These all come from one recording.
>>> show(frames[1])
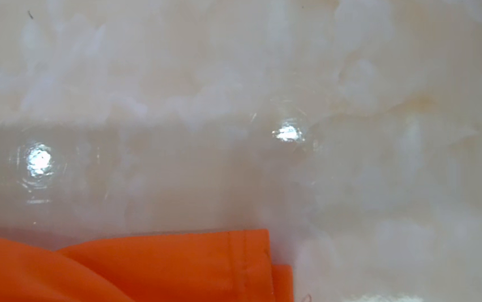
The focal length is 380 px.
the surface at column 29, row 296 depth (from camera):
14.6 cm
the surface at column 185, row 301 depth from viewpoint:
15.0 cm
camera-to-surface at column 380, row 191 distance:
16.1 cm
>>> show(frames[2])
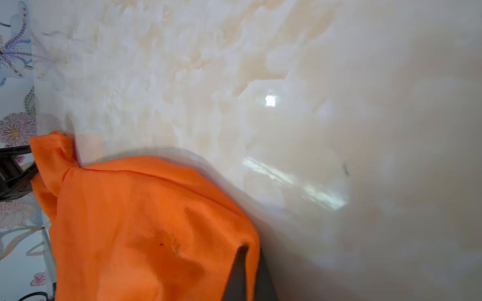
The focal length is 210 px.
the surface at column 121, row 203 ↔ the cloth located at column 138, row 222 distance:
4.2 cm
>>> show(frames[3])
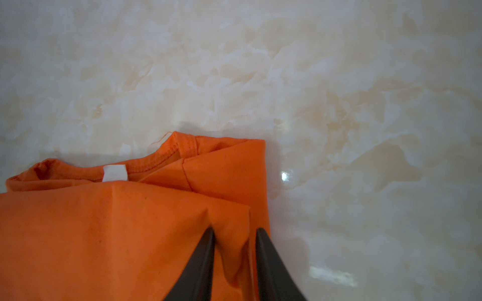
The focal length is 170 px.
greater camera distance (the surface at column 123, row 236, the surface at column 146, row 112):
the surface at column 146, row 112
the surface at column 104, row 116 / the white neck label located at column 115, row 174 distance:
7.4 cm
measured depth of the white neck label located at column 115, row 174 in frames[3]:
14.1 cm
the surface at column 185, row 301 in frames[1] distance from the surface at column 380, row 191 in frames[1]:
9.1 cm
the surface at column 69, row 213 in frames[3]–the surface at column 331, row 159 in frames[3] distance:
20.6 cm
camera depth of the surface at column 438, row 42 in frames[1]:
16.2 cm
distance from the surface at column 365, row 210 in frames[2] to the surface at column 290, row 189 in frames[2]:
2.8 cm
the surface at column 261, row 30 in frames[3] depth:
15.7 cm
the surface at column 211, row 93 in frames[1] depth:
17.1 cm
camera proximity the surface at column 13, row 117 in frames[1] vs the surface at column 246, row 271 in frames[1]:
the surface at column 246, row 271 in frames[1]
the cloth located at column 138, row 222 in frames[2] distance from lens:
14.2 cm
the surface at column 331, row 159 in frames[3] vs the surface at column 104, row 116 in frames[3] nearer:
the surface at column 331, row 159 in frames[3]
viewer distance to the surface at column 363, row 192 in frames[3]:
12.0 cm
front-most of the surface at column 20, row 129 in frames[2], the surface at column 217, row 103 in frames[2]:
the surface at column 217, row 103 in frames[2]
